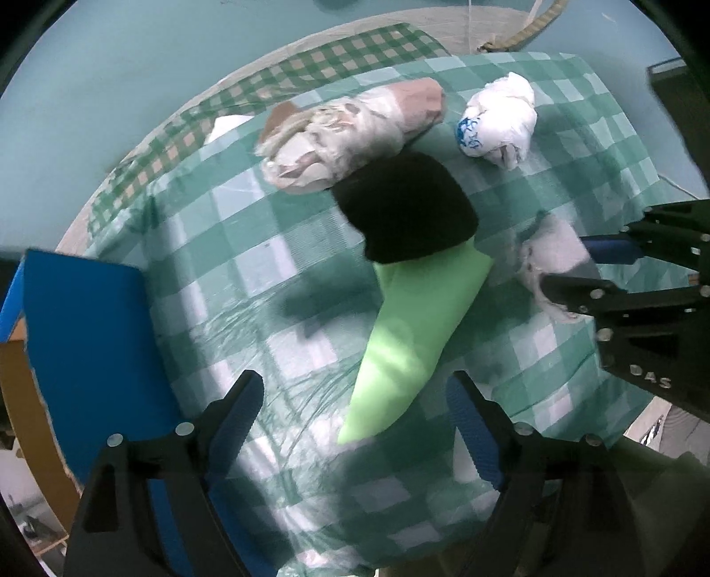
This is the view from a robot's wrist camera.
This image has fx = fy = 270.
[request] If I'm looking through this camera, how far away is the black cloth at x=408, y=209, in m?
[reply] Maybe 0.121 meters.
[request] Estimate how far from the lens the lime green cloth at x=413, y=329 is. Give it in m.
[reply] Looks like 0.146 meters.
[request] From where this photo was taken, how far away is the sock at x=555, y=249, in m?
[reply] Somewhere near 0.131 meters.
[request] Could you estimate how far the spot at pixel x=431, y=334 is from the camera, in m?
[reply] 0.145 meters.
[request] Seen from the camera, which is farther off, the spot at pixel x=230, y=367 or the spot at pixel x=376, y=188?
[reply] Looks like the spot at pixel x=230, y=367.
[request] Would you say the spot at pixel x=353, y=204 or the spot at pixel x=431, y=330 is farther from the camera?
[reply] The spot at pixel x=431, y=330 is the farther one.
